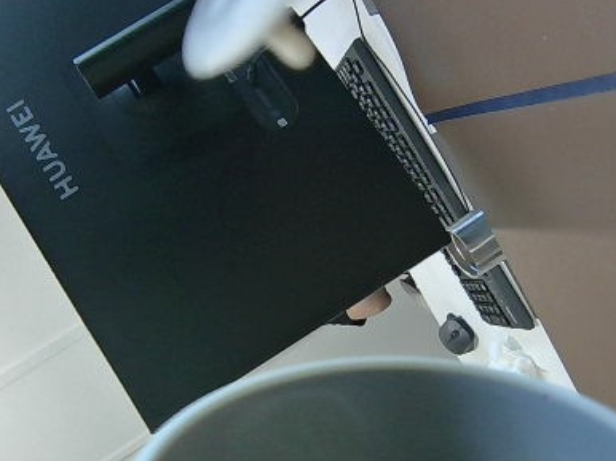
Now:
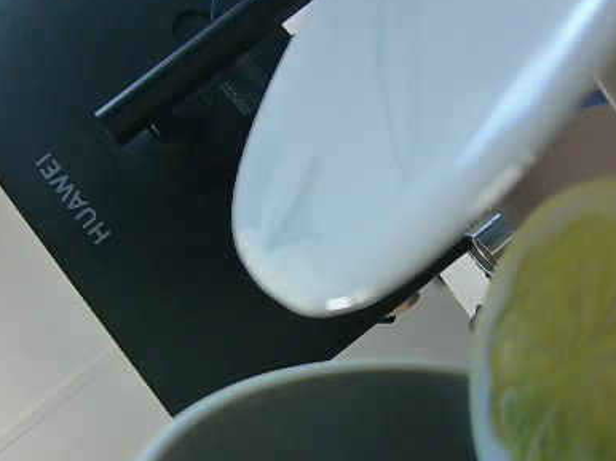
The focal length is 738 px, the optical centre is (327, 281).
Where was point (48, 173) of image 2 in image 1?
[19, 120]
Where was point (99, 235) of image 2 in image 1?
[66, 189]
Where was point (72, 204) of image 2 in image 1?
[41, 155]
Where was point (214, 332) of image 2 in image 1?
[177, 301]
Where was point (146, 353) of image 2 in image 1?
[103, 316]
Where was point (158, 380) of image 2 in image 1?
[114, 345]
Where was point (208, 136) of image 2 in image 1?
[191, 100]
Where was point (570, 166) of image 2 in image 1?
[560, 159]
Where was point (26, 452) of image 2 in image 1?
out of view
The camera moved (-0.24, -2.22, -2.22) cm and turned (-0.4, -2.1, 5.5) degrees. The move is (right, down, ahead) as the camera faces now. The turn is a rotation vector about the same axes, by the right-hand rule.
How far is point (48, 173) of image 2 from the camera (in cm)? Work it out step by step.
In image 1: (19, 120)
Lens distortion: small
With the camera's turn undone = (19, 120) rotated by (0.4, 2.1, -5.5) degrees = (36, 146)
Shift in y = 146 - 173 = -27 px
Pixels from centre = 146 - 281 = -135 px
Depth = (focal length * move down - pixels from centre * move ahead) / shift = (738 * (-2.22) - (-135) * (-2.22)) / (-27) = (-1638.36 - 299.7) / (-27) = -1938.06 / (-27) = 71.8 cm
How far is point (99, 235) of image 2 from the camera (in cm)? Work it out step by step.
In image 1: (66, 189)
Lens distortion: small
With the camera's turn undone = (66, 189) rotated by (0.4, 2.1, -5.5) degrees = (88, 209)
Shift in y = 209 - 235 = -26 px
Pixels from centre = 209 - 281 = -72 px
Depth = (focal length * move down - pixels from centre * move ahead) / shift = (738 * (-2.22) - (-72) * (-2.22)) / (-26) = (-1638.36 - 159.84) / (-26) = -1798.2 / (-26) = 69.2 cm
